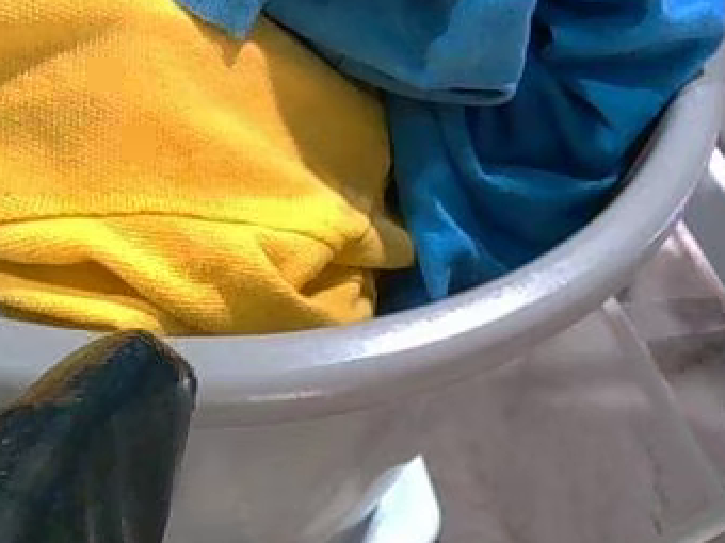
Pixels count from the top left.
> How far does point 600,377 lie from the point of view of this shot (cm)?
93.3 cm.
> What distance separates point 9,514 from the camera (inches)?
2.5 in.
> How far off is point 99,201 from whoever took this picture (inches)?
7.0 in.
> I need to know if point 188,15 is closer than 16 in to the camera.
Yes.
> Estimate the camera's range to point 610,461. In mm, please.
876 mm.
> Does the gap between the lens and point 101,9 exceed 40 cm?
No.
